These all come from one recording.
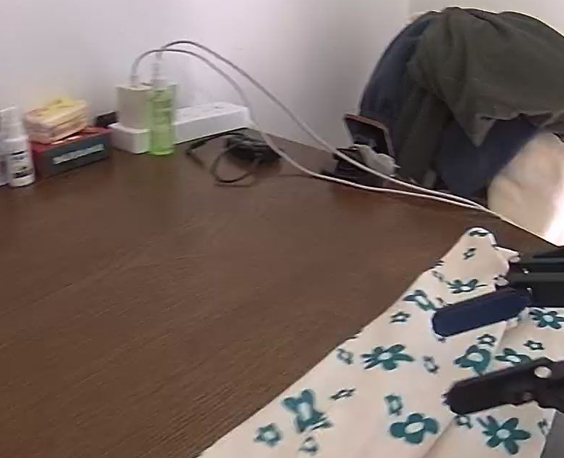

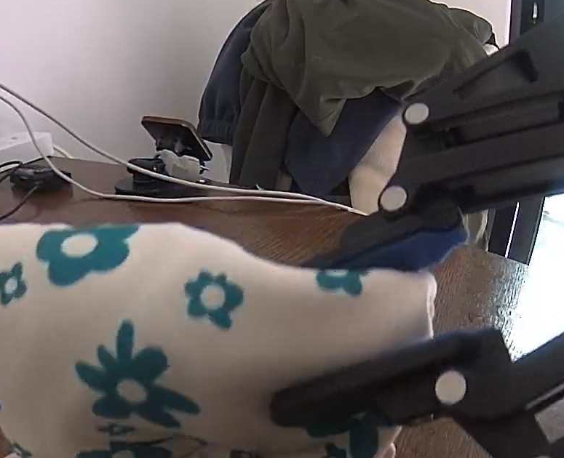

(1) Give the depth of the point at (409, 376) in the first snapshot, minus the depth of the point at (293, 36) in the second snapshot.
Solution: -45.2 cm
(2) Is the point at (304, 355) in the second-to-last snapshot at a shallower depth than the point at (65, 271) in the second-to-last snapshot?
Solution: yes
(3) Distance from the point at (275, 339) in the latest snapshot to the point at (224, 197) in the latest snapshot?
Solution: about 40.1 cm
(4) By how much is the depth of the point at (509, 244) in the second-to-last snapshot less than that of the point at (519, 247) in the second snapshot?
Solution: 62.8 cm
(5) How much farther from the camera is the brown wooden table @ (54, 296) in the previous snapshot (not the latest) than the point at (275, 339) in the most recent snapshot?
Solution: 27.9 cm
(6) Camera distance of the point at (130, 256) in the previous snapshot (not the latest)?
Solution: about 45.4 cm
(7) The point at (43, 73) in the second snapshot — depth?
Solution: about 77.2 cm
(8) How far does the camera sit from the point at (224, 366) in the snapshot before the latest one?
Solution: about 33.7 cm
